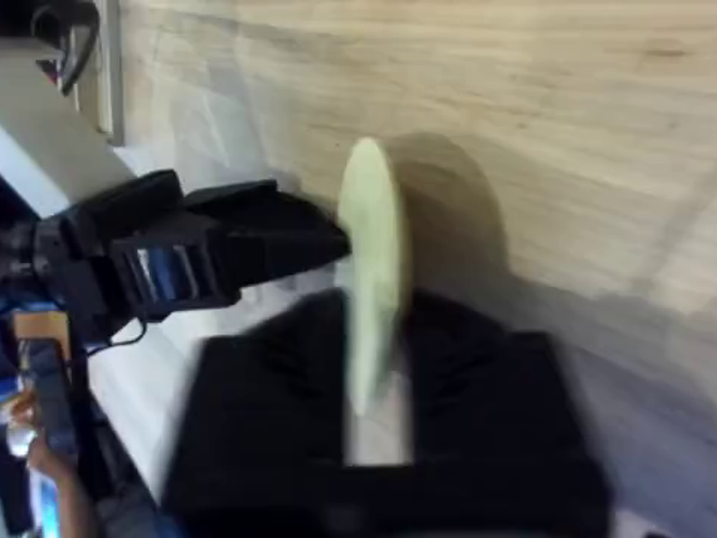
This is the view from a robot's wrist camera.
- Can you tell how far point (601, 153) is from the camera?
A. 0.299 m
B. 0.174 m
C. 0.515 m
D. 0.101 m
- B
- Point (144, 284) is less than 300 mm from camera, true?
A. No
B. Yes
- B
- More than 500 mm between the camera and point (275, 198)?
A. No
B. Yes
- A
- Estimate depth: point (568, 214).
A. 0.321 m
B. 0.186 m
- B
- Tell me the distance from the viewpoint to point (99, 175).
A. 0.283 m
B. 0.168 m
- A
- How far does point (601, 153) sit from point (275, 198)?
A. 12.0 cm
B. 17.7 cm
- B
